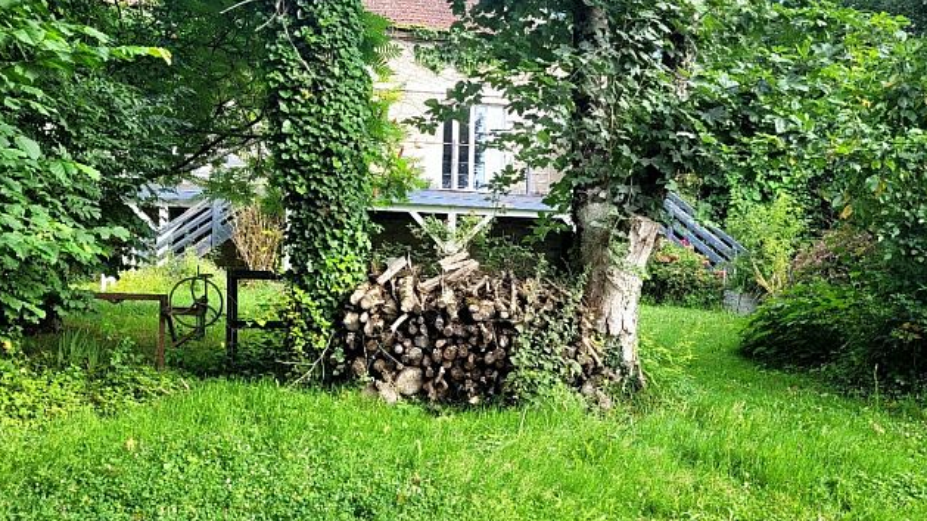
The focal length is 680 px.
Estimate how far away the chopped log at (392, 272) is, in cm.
544.9
